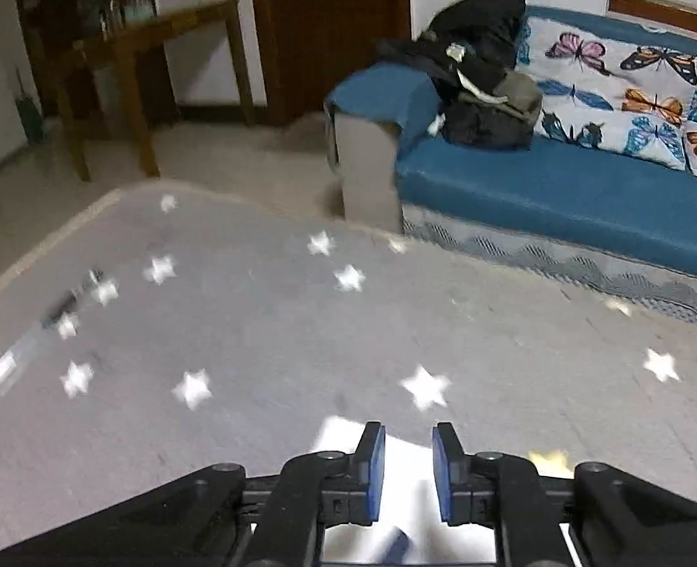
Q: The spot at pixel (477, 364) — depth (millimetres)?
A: Roughly 266 millimetres.
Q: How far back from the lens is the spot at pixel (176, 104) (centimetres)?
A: Roughly 296.8 centimetres.
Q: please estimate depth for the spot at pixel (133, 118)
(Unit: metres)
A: Roughly 1.920 metres.
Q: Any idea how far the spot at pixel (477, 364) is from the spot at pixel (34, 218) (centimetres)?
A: Roughly 275.7 centimetres.
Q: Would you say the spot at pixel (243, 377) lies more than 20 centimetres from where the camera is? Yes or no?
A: Yes.
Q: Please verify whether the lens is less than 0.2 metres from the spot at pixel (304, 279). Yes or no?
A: No.
